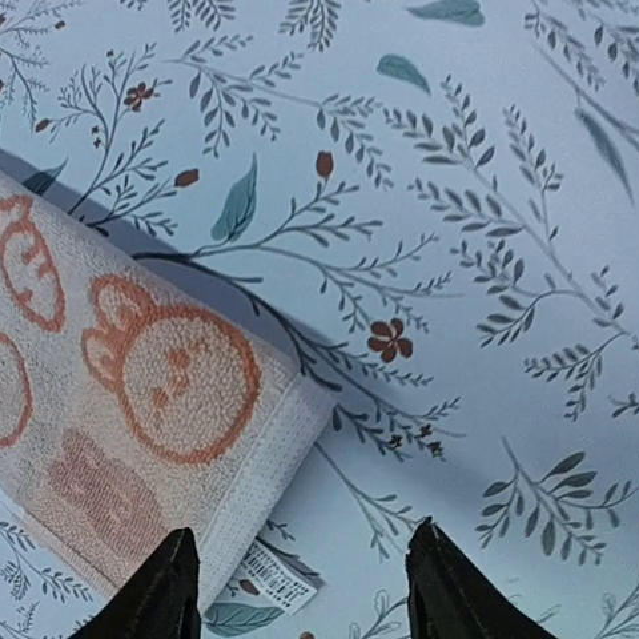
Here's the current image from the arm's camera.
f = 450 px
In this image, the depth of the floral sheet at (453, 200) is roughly 143mm.
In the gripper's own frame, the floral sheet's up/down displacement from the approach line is 62mm up.
